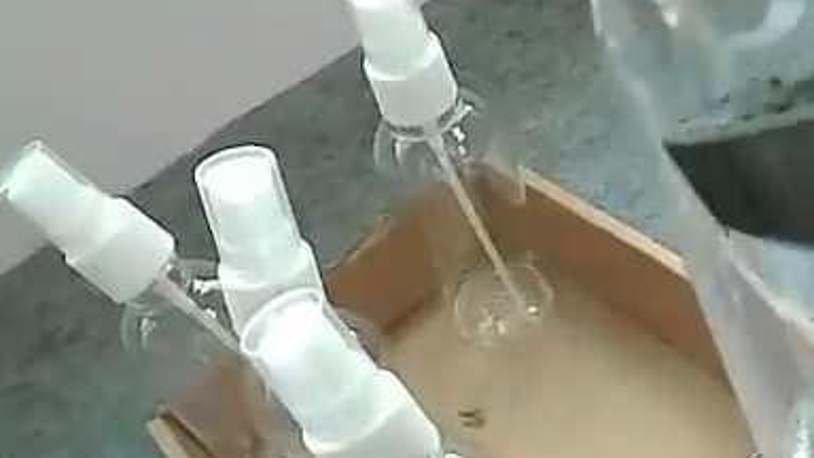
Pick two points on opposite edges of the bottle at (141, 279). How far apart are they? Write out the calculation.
True size ≈ 9.2 cm
Edges: (34, 143), (239, 403)
Size in the image = √((239 - 34)² + (403 - 143)²) = 331 px
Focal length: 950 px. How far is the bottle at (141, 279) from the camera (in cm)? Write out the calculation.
Depth = focal length × true size / size in the image = 950 × 9.2 / 331 = 26.4 cm
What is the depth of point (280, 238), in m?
0.206
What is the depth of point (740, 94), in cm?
9.8
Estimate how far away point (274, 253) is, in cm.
20.6
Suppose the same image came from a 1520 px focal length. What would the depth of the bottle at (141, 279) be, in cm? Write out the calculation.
Depth = focal length × true size / size in the image = 1520 × 9.2 / 331 = 42.2 cm
